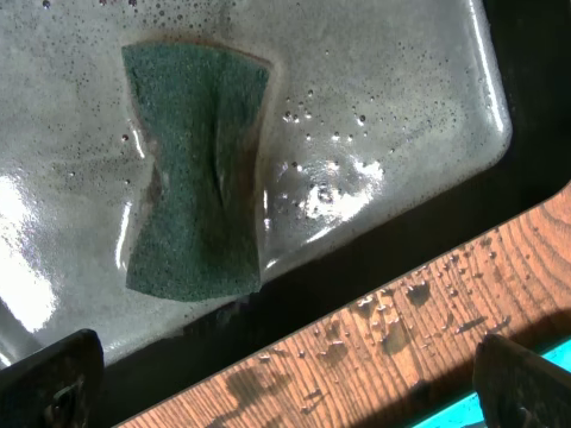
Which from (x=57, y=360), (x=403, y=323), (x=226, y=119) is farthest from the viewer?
(x=403, y=323)

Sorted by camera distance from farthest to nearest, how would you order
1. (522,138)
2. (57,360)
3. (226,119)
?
(522,138)
(226,119)
(57,360)

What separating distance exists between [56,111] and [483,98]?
17.8 centimetres

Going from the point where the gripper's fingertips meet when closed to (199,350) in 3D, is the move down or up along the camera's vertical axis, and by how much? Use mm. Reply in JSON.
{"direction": "down", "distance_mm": 22}

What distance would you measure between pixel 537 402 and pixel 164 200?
0.118 metres

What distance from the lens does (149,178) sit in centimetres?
15.8

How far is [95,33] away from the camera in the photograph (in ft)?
0.460

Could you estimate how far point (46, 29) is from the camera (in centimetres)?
13.7

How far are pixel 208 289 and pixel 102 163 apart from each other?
65mm

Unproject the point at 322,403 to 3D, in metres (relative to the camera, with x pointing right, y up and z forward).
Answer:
(0.021, -0.105, 0.213)

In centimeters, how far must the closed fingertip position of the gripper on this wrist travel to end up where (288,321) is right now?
6.0

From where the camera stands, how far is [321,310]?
0.153 meters

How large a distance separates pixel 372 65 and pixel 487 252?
0.389 ft

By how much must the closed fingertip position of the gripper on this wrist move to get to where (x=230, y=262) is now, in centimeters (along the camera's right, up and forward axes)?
(-2.1, 1.6, 5.1)

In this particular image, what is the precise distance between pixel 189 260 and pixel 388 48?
11.8cm

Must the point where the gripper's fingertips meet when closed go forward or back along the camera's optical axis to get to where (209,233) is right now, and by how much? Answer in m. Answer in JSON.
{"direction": "forward", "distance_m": 0.045}

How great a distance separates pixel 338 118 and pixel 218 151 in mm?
58

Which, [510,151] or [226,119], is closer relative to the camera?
[226,119]

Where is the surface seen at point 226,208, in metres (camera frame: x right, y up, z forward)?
(-0.021, 0.002, 0.142)

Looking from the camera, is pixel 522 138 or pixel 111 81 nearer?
pixel 111 81

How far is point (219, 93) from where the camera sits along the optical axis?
128 mm

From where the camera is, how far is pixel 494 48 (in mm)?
166

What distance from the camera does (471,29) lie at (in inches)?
6.46

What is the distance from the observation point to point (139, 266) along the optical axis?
14.3 centimetres

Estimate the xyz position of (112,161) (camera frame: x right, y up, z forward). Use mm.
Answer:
(-69, 21, 153)

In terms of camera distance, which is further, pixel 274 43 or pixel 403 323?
pixel 403 323

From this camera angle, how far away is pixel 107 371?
170mm
